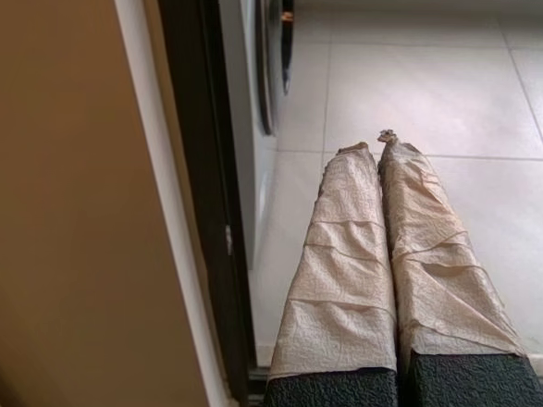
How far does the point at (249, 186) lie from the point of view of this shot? 41.7 in
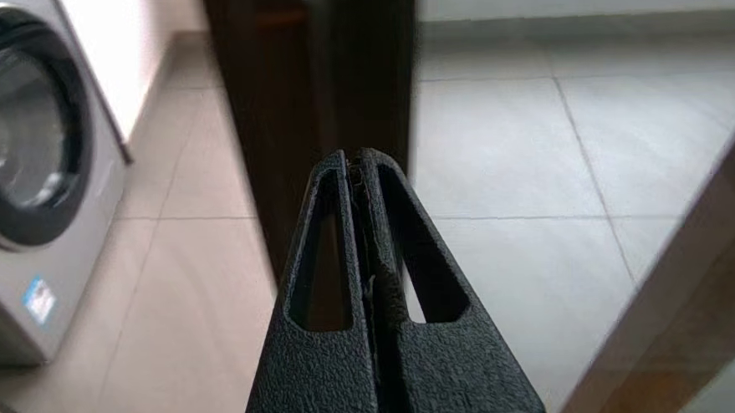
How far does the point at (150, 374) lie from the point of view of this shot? 42.6 in
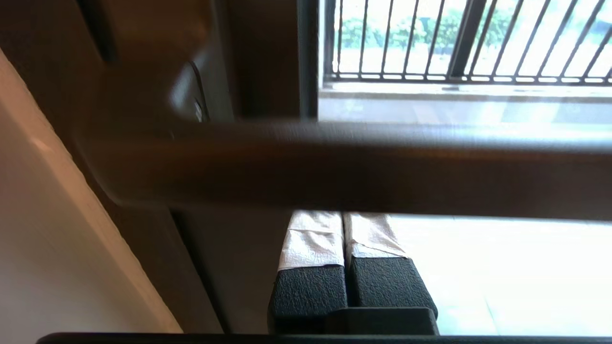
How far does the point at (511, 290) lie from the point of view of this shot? 44.2 in
